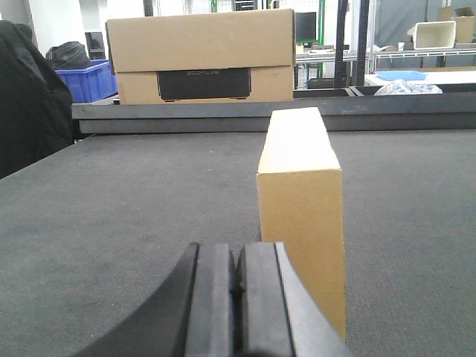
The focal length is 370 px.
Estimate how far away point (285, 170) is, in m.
0.218
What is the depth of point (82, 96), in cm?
167.1
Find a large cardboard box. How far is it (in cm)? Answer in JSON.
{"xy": [300, 172], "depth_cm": 21.5}
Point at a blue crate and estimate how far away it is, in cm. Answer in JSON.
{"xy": [93, 83], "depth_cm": 170.5}
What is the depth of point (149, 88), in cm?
98.8
